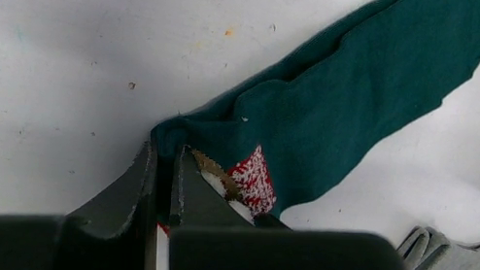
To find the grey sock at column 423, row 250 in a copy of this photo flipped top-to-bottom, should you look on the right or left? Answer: Right
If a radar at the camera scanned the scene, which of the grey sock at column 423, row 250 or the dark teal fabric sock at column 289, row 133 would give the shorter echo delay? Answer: The dark teal fabric sock
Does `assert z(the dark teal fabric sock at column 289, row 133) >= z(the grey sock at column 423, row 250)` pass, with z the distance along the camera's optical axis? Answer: No
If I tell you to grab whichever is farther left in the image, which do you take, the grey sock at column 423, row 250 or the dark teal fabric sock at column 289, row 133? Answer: The dark teal fabric sock
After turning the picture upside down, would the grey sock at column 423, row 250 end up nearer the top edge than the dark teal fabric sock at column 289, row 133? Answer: Yes
